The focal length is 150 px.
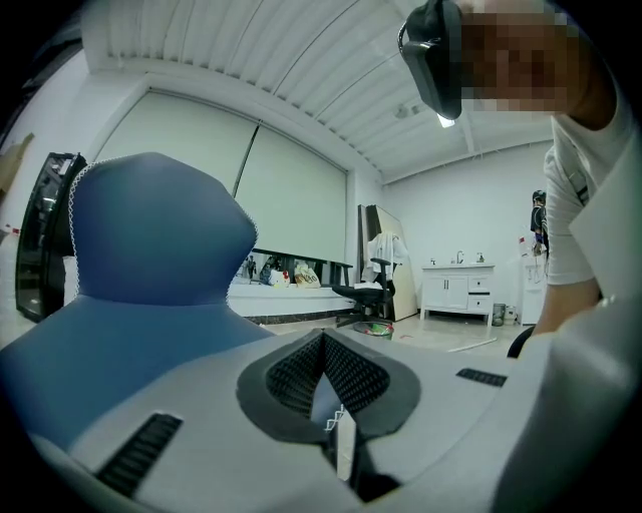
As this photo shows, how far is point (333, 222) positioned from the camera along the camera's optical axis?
8.019 feet

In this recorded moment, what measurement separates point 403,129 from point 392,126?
0.656 ft

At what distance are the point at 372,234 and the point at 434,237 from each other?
1216 mm

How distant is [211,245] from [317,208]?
2.037 metres

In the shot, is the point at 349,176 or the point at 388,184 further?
the point at 388,184

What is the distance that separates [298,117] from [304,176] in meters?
0.938

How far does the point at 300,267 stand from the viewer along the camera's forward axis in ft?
6.760

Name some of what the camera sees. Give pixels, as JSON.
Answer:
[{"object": "blue padding", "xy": [151, 239]}]

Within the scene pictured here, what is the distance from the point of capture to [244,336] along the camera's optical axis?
23.9 cm

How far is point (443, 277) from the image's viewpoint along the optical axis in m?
1.804

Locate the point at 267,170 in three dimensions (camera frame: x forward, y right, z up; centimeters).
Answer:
(176.7, -71.2, 112.0)

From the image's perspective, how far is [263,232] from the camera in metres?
1.708

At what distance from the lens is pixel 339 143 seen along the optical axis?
230.6cm

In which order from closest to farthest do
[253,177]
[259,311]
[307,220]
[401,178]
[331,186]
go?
1. [259,311]
2. [253,177]
3. [307,220]
4. [331,186]
5. [401,178]

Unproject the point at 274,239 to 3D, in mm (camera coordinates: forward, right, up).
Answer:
(1788, -577, 200)

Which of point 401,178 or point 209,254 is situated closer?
point 209,254

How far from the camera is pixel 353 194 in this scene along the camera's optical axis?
257.7 cm

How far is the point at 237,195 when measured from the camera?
1.534 metres
